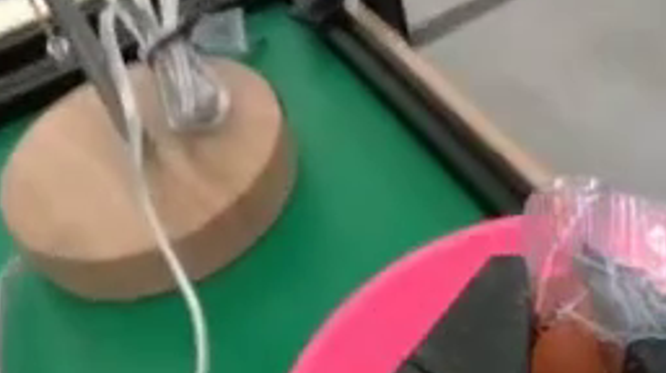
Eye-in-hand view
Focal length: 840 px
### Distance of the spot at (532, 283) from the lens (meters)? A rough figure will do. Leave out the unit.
0.10

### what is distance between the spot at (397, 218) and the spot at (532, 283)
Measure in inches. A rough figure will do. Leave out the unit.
12

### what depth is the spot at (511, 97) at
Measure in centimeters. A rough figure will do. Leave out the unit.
164

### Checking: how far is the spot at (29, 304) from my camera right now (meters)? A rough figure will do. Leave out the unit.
0.42

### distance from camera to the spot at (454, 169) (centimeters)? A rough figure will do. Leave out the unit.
40

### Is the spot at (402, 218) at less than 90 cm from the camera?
Yep

